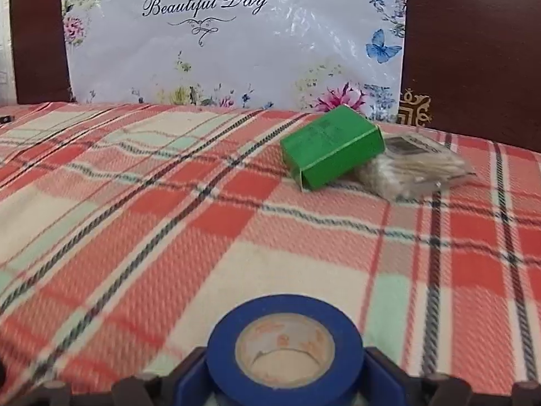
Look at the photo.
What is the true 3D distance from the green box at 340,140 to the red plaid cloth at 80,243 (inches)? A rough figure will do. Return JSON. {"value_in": 7}
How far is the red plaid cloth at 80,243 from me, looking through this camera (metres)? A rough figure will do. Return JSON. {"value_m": 0.22}
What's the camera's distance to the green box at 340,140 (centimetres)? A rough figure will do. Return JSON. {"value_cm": 27}
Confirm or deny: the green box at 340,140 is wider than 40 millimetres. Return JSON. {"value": true}
